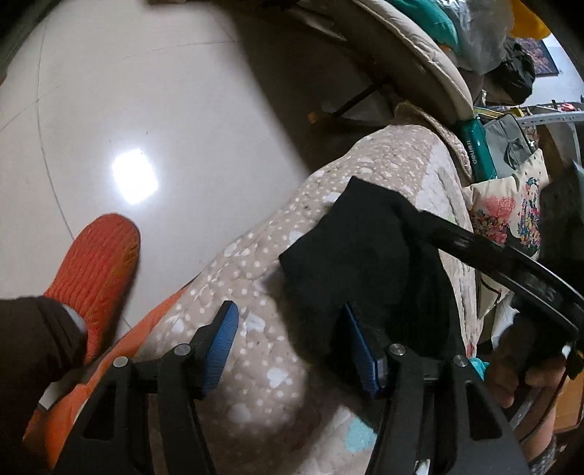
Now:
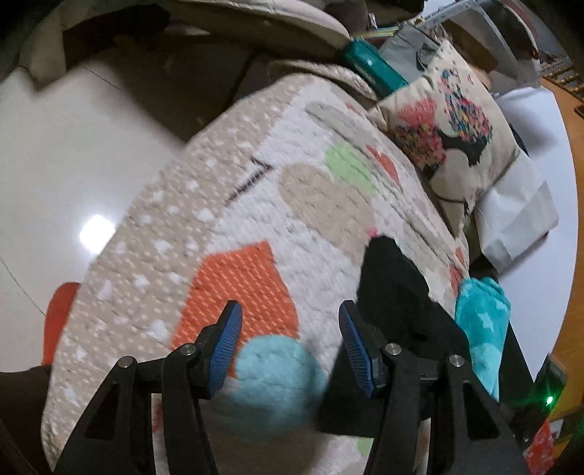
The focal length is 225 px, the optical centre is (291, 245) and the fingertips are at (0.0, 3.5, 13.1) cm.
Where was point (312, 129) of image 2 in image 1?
[441, 195]
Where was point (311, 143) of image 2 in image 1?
[440, 208]
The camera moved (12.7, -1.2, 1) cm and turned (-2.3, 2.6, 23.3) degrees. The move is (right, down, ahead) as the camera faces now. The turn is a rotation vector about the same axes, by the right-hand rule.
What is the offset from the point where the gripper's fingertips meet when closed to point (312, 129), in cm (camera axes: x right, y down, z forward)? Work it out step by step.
In image 1: (441, 195)
Lens distortion: too large to triangulate
Depth ≈ 25.7 cm
Right of the camera ≈ 2.7 cm
Down from the camera ≈ -14.7 cm
From the fingertips = (right, down, depth) − fingertips = (2.7, -14.7, 25.7) − (0.0, 3.5, 13.1) = (2.7, -18.2, 12.6) cm
Is that point where the fingertips would close? no
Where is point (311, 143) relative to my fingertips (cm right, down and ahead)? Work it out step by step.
In image 1: (440, 208)
Lens distortion: too large to triangulate
Depth ≈ 24.4 cm
Right of the camera ≈ 2.3 cm
Down from the camera ≈ -12.0 cm
From the fingertips = (right, down, depth) − fingertips = (2.3, -12.0, 24.4) − (0.0, 3.5, 13.1) = (2.3, -15.5, 11.3) cm
Is that point where the fingertips would close? no
